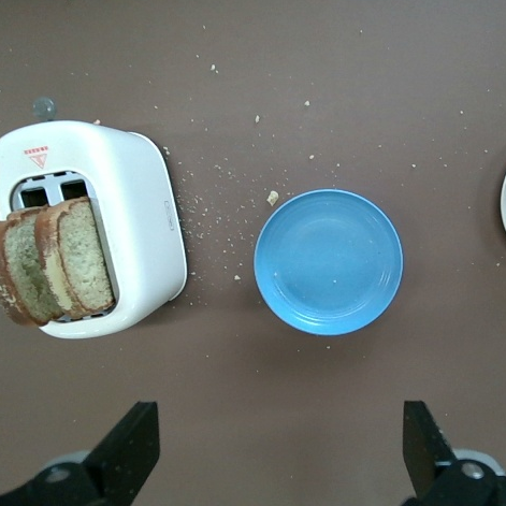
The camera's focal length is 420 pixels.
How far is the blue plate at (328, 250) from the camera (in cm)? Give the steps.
True size ≈ 19.7 cm
Edges: (255, 262), (402, 262)
Size in the image = 402 - 255 = 147 px
Depth = focal length · true size / size in the image = 420 · 19.7 / 147 = 56.3 cm
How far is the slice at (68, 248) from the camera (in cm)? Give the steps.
True size ≈ 10.2 cm
Edges: (58, 205), (86, 315)
Size in the image = √((86 - 58)² + (315 - 205)²) = 114 px
Depth = focal length · true size / size in the image = 420 · 10.2 / 114 = 37.6 cm
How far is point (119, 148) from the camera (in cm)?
43.3
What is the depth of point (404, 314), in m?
0.592
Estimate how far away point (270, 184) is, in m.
0.565
